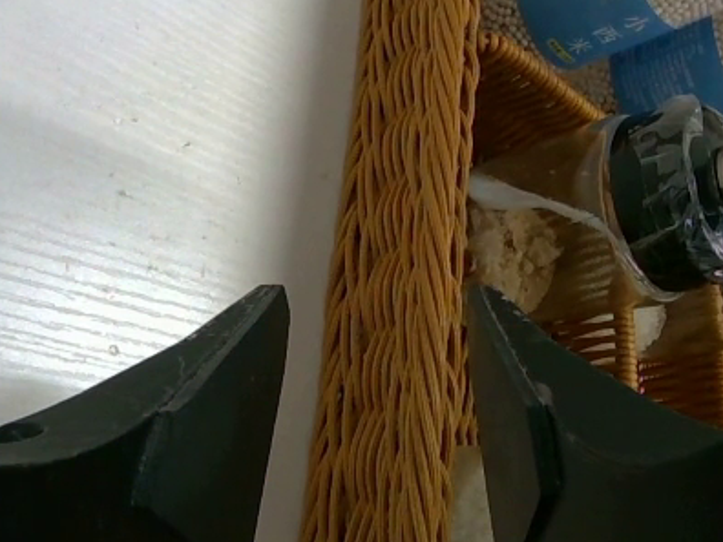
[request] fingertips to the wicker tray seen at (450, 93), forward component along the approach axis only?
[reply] 3.6 in from the fingertips.
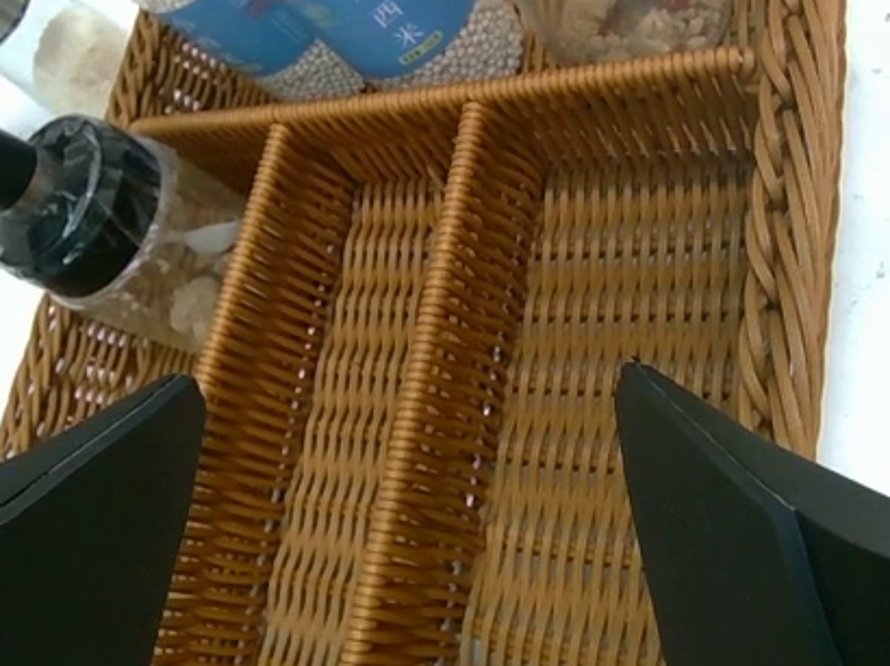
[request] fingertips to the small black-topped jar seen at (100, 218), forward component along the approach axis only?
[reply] 4.1 in from the fingertips.
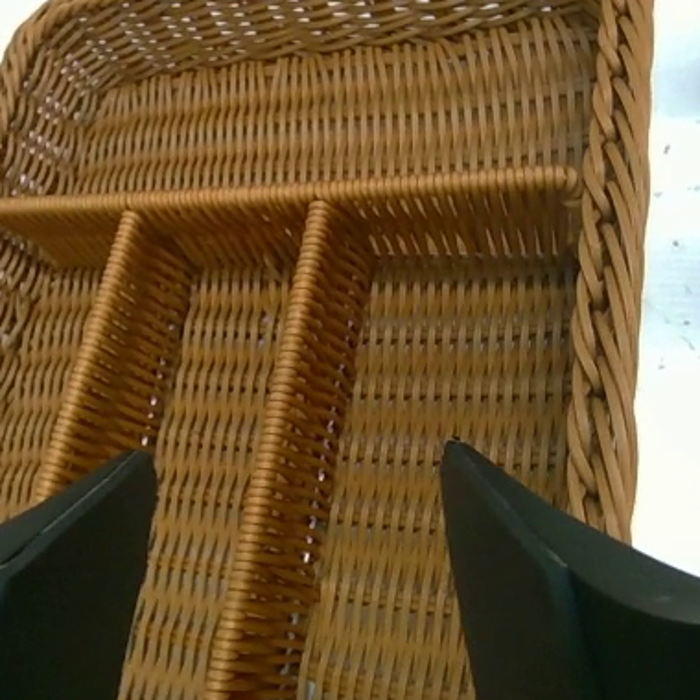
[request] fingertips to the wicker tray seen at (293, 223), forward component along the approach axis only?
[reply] 5.4 in from the fingertips.
